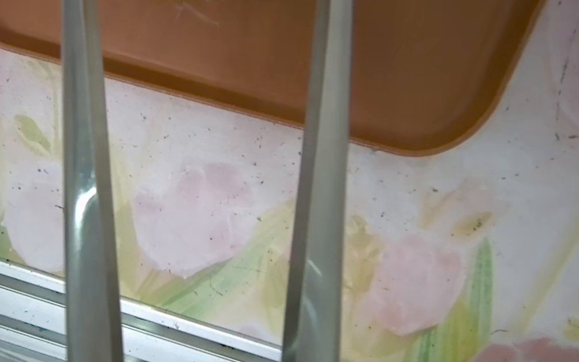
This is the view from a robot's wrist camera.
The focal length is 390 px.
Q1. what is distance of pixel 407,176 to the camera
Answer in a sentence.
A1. It's roughly 9 in from the lens.

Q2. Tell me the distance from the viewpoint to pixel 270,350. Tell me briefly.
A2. About 10 in.

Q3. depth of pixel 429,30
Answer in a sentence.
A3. I'd say 8 in.

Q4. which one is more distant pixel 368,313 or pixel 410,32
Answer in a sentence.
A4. Pixel 368,313 is further.

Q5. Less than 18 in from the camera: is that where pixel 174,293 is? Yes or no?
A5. yes

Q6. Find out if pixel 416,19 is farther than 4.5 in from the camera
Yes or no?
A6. yes

